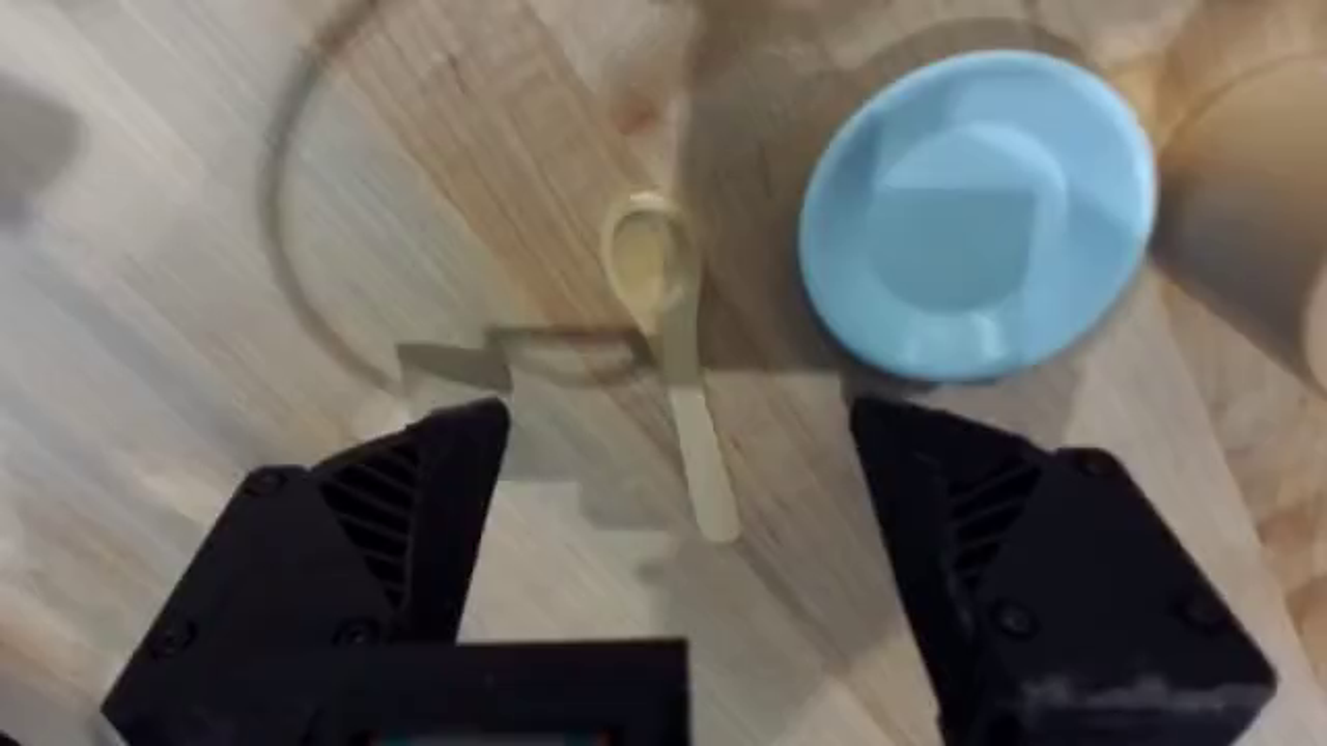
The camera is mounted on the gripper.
the light blue plate at x=979, y=210 est. width	3.1 inches
depth of the small wooden spoon at x=652, y=262	7.7 inches
straight-line distance the small wooden spoon at x=652, y=262 to the light blue plate at x=979, y=210	3.2 inches
